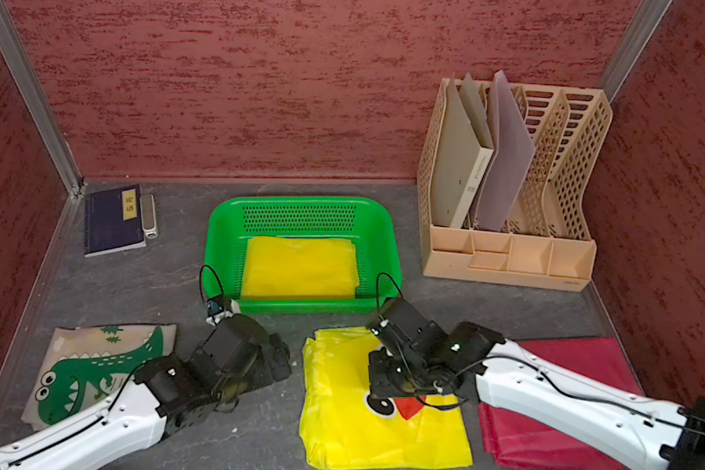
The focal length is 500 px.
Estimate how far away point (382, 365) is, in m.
0.740
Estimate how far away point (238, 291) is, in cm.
101.8
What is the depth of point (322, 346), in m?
0.932
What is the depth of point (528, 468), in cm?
81.4
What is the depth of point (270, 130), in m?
1.154
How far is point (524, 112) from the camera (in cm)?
99.9
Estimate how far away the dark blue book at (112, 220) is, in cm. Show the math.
Physical span ≈ 13.1 cm
Edges: (83, 226), (141, 215)
Apparent span = √((141 − 83)² + (226 − 215)²) = 59 px
Depth = focal length × physical span ÷ apparent span = 500 × 13.1 ÷ 59 = 111.0 cm
